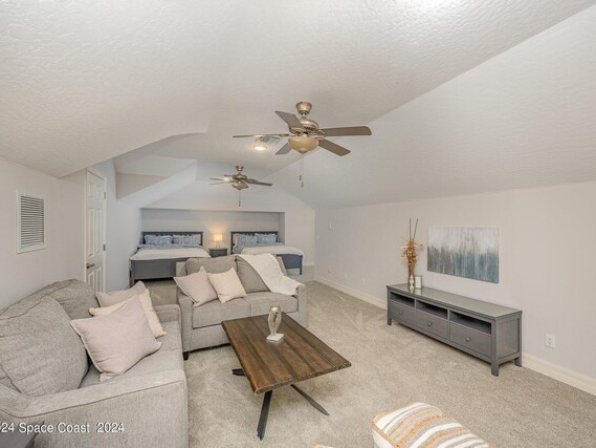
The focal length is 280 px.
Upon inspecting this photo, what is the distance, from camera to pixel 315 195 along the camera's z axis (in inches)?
243

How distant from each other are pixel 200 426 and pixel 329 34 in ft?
8.71

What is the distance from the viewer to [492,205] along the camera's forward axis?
3.10 metres

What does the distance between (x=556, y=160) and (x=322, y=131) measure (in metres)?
2.04

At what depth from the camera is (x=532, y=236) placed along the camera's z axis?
2.72m

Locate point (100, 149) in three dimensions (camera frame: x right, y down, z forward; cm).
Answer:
(-157, -59, 231)

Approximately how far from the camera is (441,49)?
66.0 inches

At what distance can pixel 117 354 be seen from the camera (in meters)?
1.84

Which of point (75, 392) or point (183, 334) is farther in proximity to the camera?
point (183, 334)

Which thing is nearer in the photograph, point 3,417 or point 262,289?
point 3,417

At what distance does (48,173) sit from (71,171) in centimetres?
16

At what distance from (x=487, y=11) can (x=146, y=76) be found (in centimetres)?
182

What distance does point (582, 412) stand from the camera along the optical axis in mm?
2013

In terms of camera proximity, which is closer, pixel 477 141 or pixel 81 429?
pixel 81 429

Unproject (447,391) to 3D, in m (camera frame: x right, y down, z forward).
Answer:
(1.28, 1.43, 2.32)

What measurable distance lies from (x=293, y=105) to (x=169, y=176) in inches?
145

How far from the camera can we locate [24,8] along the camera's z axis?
894 mm

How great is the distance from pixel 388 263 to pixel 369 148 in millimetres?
2117

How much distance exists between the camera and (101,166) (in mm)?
3838

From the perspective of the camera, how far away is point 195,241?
7.92 meters

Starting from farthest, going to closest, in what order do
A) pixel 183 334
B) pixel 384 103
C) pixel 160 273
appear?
pixel 160 273 > pixel 183 334 > pixel 384 103

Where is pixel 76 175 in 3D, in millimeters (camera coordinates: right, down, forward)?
(-2327, -510, 3070)

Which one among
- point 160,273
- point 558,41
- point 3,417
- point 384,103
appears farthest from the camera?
point 160,273
